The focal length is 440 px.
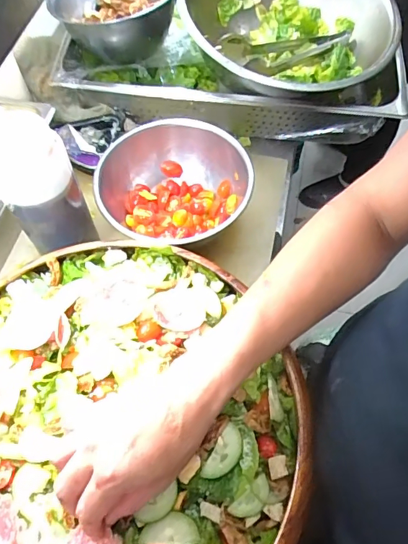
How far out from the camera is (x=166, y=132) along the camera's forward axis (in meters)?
0.600

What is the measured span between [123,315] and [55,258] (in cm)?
9.7

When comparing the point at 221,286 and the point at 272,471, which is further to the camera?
the point at 221,286

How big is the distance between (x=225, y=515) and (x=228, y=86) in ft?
2.128

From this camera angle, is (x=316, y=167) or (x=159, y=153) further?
(x=316, y=167)

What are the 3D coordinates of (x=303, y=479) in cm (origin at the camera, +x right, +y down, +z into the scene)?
(8.4, 17.3, 37.4)

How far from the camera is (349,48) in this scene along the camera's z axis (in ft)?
2.398

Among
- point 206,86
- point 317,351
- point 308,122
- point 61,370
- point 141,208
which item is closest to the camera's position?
point 61,370

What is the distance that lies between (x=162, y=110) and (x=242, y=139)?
5.35 inches

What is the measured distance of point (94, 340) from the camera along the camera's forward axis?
1.449 feet

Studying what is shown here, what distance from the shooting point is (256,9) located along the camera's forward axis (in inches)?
30.02

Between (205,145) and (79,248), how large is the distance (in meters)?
0.240

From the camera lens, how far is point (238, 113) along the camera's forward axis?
653 mm

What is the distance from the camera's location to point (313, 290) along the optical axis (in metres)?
0.378

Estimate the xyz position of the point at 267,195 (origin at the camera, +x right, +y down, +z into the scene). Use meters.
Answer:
(0.095, -0.115, 0.653)

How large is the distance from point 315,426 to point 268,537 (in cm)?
9.7

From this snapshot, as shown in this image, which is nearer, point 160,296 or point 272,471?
point 272,471

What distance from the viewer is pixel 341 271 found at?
1.272 ft

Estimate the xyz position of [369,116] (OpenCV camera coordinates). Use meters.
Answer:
(0.243, -0.229, 0.638)

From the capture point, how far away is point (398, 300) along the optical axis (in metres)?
0.332

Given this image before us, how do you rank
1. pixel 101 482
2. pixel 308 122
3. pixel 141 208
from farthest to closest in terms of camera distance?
pixel 308 122
pixel 141 208
pixel 101 482

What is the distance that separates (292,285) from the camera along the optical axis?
1.218ft

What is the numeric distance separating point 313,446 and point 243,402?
0.230 feet
